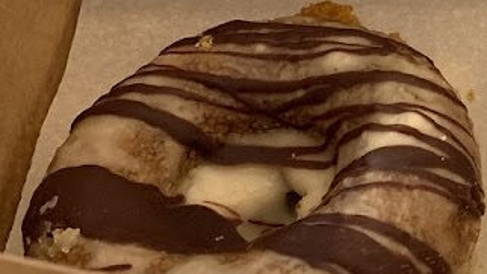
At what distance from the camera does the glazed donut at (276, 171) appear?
42.3 centimetres
